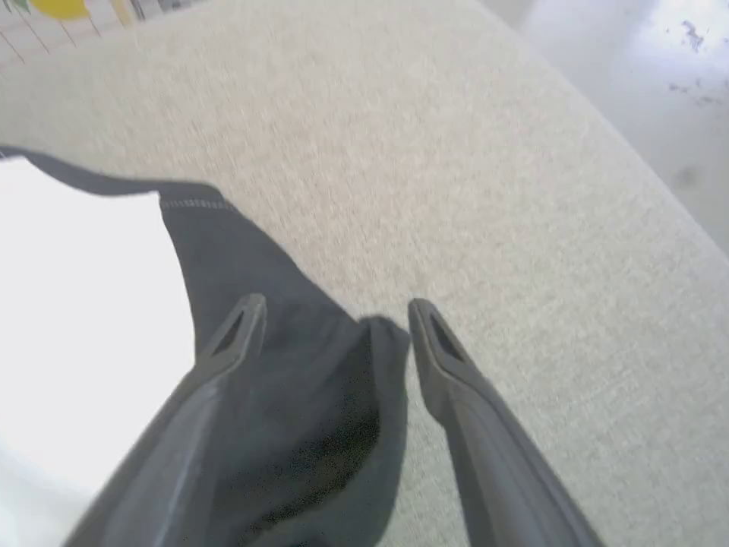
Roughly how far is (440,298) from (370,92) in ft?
0.472

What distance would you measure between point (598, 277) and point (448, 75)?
0.516 feet

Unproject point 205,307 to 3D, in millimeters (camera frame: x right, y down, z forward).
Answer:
(-73, 16, 165)

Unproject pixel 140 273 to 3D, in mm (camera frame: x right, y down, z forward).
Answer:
(-108, 0, 170)

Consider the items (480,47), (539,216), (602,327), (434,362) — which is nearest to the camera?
(434,362)

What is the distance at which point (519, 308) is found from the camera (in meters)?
0.186

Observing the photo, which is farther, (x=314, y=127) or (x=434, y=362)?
(x=314, y=127)

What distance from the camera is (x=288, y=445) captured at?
0.148 m

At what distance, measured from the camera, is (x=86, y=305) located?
0.526 ft

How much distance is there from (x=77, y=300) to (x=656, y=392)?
0.264m

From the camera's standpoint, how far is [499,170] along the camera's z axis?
22.1 centimetres

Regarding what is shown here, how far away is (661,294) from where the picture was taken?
0.195m

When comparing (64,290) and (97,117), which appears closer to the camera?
(64,290)

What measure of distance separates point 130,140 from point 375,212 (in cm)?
15.1

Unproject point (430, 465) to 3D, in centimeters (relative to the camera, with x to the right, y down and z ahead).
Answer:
(2.6, 7.8, 15.5)

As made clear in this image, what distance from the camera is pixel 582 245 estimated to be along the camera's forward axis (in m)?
0.202

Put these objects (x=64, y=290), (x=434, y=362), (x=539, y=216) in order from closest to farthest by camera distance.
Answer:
(x=434, y=362) < (x=64, y=290) < (x=539, y=216)

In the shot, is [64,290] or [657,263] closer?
[64,290]

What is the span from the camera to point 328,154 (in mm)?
214

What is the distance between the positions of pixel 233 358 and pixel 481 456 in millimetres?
52

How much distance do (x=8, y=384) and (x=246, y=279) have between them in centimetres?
11.1

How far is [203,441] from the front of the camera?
0.064m

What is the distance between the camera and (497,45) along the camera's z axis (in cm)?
27.3
